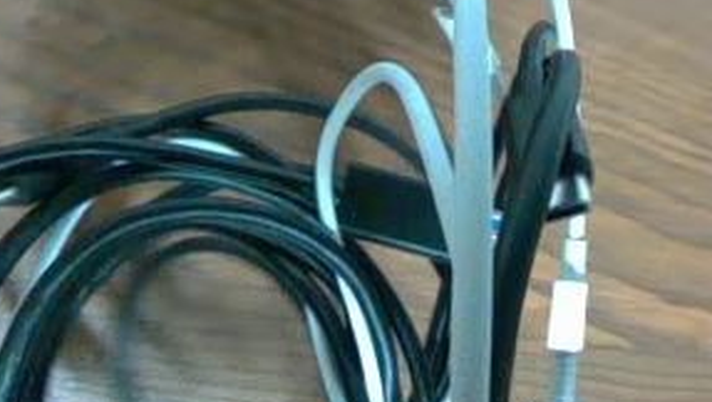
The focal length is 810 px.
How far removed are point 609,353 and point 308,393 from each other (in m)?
0.121

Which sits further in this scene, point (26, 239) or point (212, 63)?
point (212, 63)

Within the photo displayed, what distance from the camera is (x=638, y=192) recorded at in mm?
311

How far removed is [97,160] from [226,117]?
45 millimetres

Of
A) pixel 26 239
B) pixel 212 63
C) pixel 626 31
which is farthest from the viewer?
pixel 626 31

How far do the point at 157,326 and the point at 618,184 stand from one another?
6.93 inches

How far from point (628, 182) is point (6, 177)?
0.706 feet

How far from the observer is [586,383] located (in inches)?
11.96

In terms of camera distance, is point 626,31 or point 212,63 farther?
point 626,31

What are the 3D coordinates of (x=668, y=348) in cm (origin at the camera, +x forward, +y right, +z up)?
(31.8, 12.8, -6.1)

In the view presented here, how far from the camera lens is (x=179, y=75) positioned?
247 millimetres

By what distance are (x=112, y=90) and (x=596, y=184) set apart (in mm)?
174

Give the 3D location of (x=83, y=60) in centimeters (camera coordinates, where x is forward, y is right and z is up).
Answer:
(23.8, -7.5, 3.9)

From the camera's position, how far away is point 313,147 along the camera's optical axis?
0.260 metres

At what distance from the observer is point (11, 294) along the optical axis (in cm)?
22.9

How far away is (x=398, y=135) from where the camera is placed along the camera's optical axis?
0.885 feet

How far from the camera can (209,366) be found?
252mm

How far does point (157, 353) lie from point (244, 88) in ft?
0.270

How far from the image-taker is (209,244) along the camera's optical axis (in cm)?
24.9

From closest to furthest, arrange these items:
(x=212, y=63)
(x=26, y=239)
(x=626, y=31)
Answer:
(x=26, y=239) < (x=212, y=63) < (x=626, y=31)

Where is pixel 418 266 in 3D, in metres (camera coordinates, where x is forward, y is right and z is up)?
(0.270, 0.021, -0.022)

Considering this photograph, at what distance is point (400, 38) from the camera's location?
271 mm
